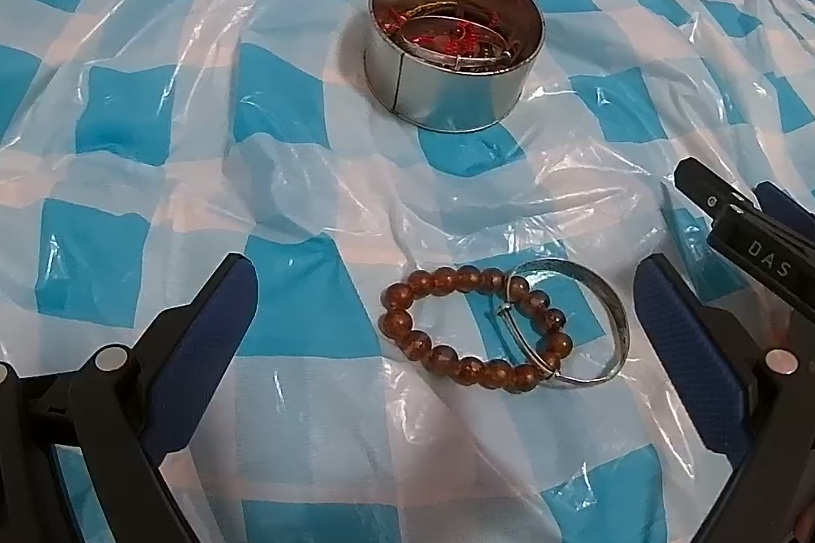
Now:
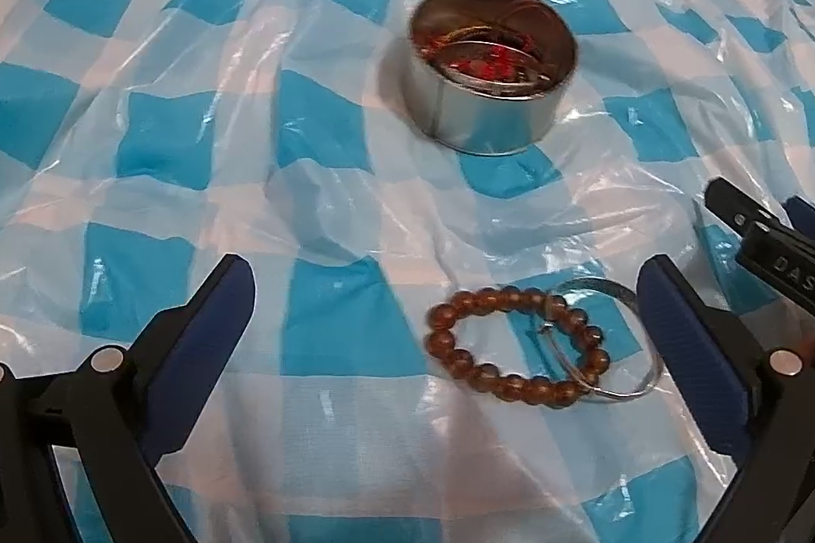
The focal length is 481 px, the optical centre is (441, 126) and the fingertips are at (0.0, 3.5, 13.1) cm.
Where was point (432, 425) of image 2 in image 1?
[387, 409]
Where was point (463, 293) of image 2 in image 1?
[420, 272]
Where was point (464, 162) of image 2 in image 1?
[425, 139]
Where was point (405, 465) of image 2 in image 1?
[360, 450]
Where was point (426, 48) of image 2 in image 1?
[388, 22]
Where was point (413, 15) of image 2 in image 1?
out of view
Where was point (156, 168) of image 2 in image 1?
[117, 143]
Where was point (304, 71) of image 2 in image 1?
[265, 45]
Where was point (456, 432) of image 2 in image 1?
[412, 417]
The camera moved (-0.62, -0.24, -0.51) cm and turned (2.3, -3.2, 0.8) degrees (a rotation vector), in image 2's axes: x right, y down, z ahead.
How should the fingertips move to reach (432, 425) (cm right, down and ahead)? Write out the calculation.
Match in image 1: (387, 409)
Lens distortion: too large to triangulate
Estimated depth ≈ 14.4 cm
Right of the camera ≈ -0.3 cm
Down from the camera ≈ 10.4 cm
From the fingertips = (right, down, depth) - fingertips = (-0.3, 10.4, 14.4) - (0.0, 3.5, 13.1) = (-0.3, 6.9, 1.3) cm
Would closing now pinch that exact spot? no
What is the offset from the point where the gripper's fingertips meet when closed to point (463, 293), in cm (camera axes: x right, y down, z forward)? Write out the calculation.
Match in image 1: (420, 272)
Lens distortion: too large to triangulate
Estimated depth ≈ 20.0 cm
Right of the camera ≈ 1.0 cm
Down from the camera ≈ 7.2 cm
From the fingertips = (right, down, depth) - fingertips = (1.0, 7.2, 20.0) - (0.0, 3.5, 13.1) = (1.0, 3.7, 6.9) cm
Would closing now pinch that exact spot? no
